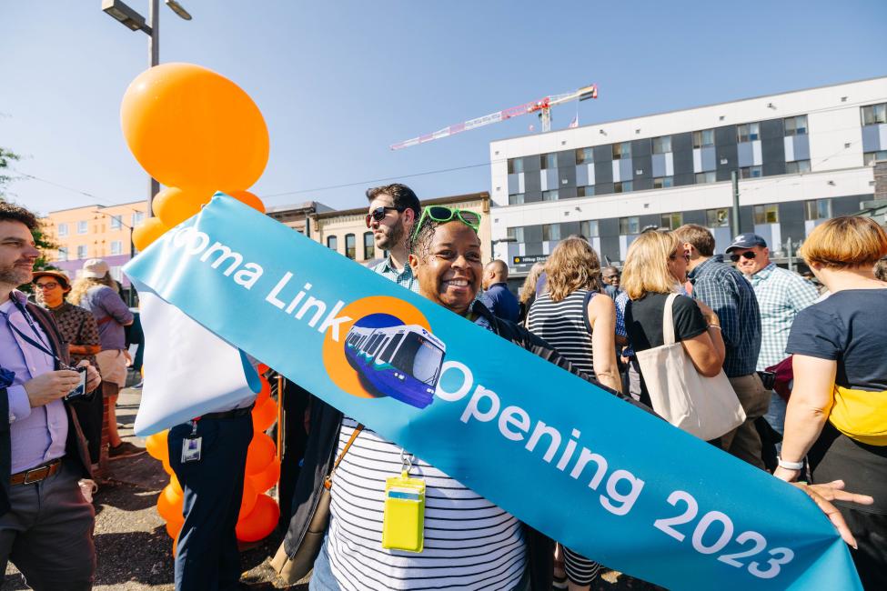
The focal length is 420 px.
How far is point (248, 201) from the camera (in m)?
2.859
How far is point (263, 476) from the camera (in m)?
3.219
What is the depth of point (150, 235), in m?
2.879
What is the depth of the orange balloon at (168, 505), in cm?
287.9
